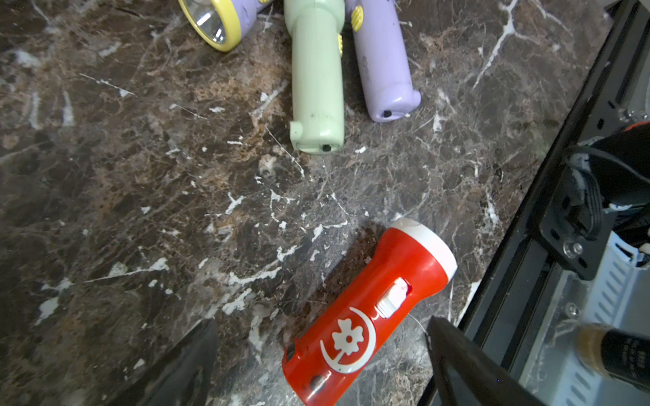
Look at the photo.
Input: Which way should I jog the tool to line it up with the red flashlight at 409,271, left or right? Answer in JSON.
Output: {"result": "right"}
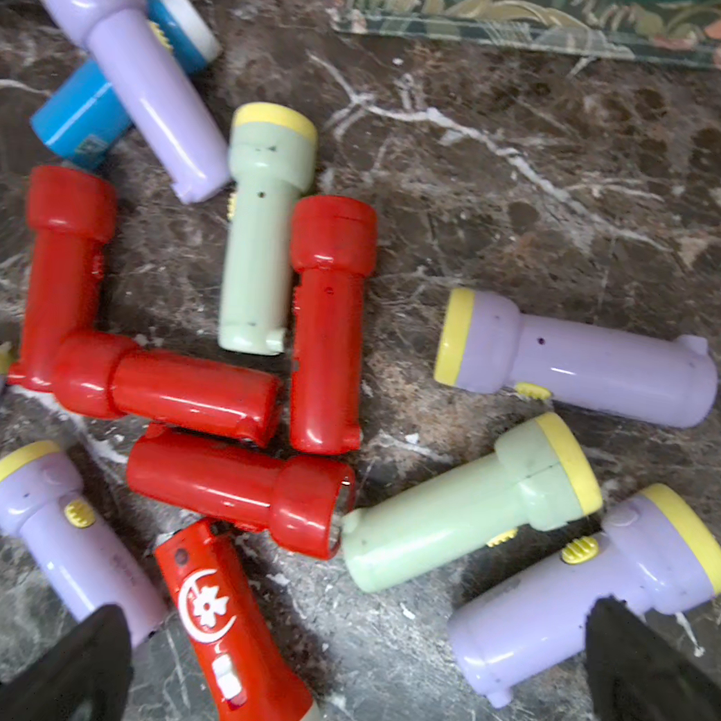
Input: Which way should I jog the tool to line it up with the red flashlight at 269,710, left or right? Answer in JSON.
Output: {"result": "left"}
